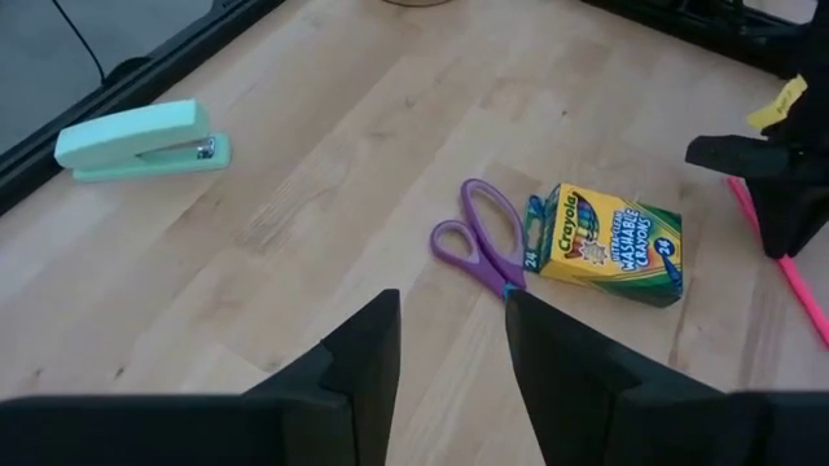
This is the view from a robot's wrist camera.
- Let's figure out how wide the crayon box is.
a: 17 cm
b: 24 cm
c: 8 cm
d: 11 cm
- c
- I want to know how far the crayon box is from the camera.
a: 31 cm
b: 22 cm
c: 45 cm
- a
- What's the spatial distance between the crayon box at <602, 240> and the pink pencil at <786, 264>?
a: 17 cm
b: 9 cm
- a
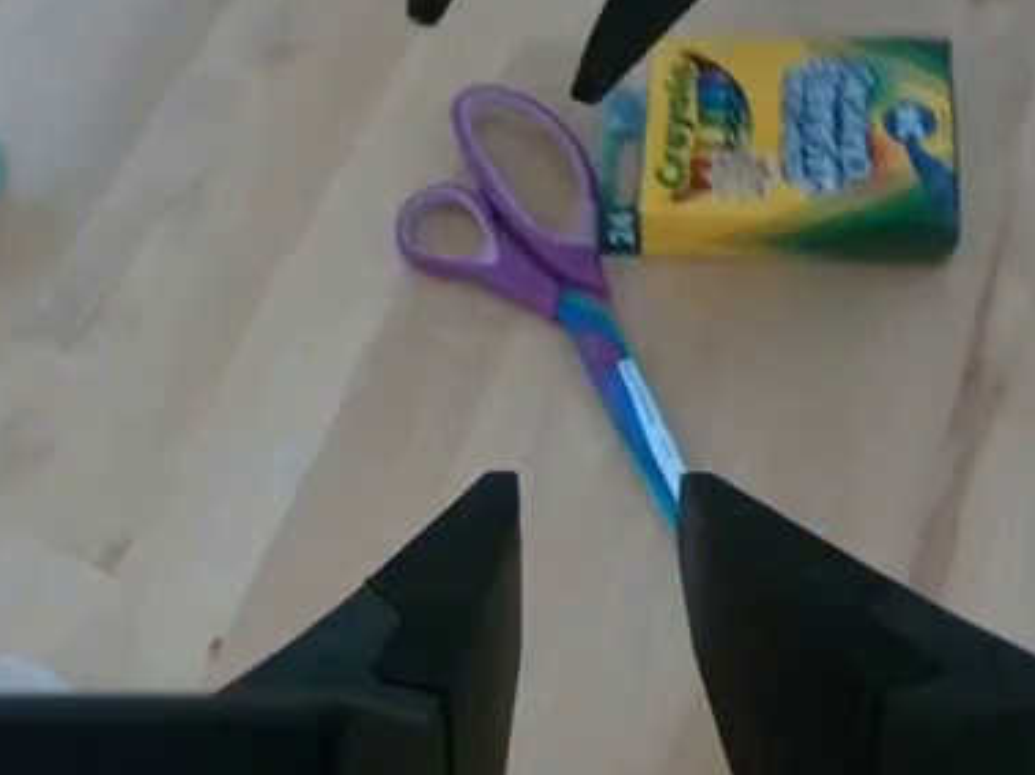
- I want to know how far the crayon box is from the camera.
a: 44 cm
b: 29 cm
- b
- What's the spatial distance between the scissors at <535, 267> and the crayon box at <784, 132>?
a: 9 cm
b: 18 cm
- a
